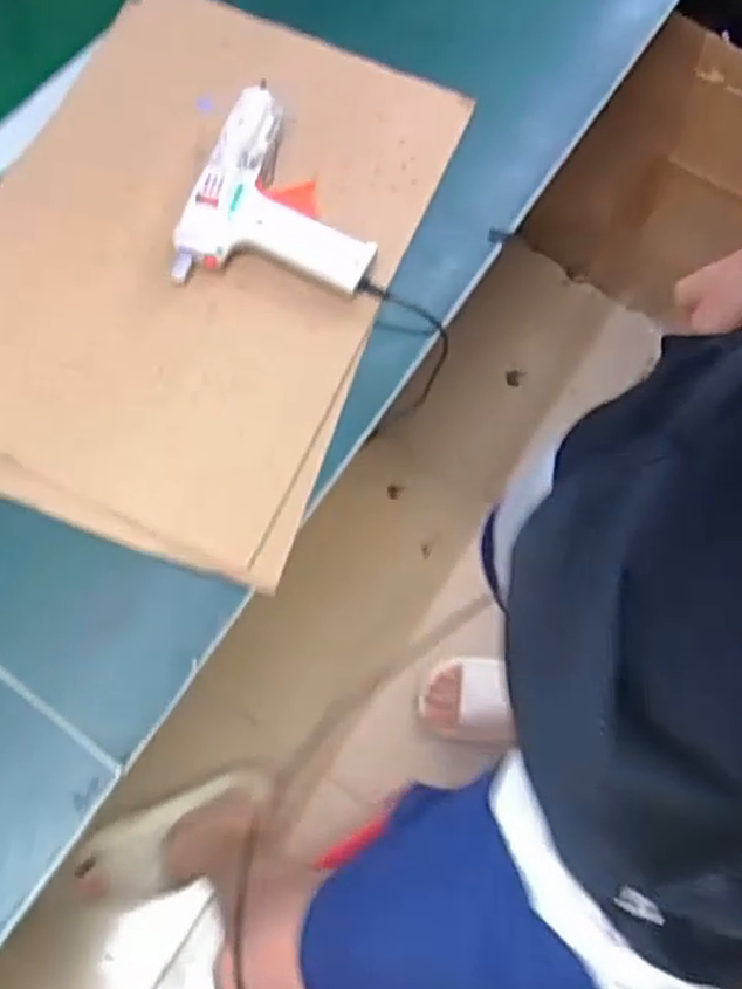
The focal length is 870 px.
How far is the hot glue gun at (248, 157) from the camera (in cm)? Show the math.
Opposite edges: (245, 88), (374, 287)
Actual size ~ 20.5 cm
Size in the image = sqrt((374 - 245)**2 + (287 - 88)**2) = 237 px
Distance from the camera = focal length * actual size / size in the image = 870 * 20.5 / 237 = 75.3 cm
